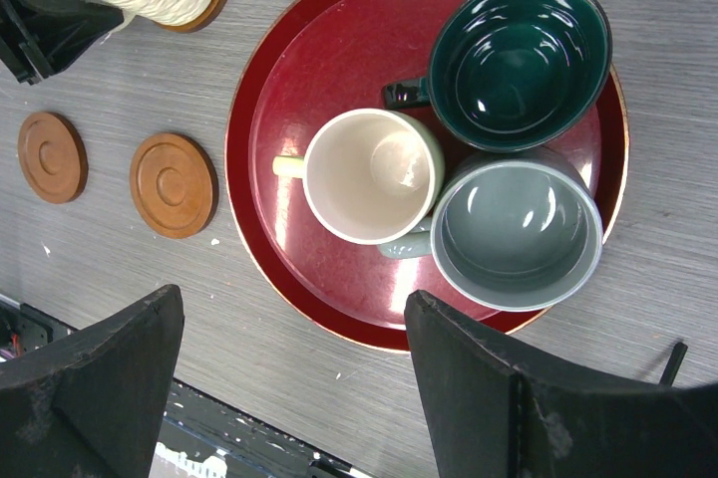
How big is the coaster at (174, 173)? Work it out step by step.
Physical span ≈ 10.7 cm
Edges: (173, 134), (173, 237)
Apparent span = 237 - 134 = 103 px
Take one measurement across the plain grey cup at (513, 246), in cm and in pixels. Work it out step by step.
Physical span ≈ 9.3 cm
Edges: (450, 182), (565, 298)
Apparent span = √((565 - 450)² + (298 - 182)²) = 163 px
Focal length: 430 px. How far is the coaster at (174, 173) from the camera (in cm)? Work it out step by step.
Depth = focal length × physical span / apparent span = 430 × 10.7 / 103 = 44.7 cm
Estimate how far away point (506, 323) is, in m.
0.326
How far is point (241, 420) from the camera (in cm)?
49.9
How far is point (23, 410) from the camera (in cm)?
6.4
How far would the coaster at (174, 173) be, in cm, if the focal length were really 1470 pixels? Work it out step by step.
Depth = focal length × physical span / apparent span = 1470 × 10.7 / 103 = 152.7 cm
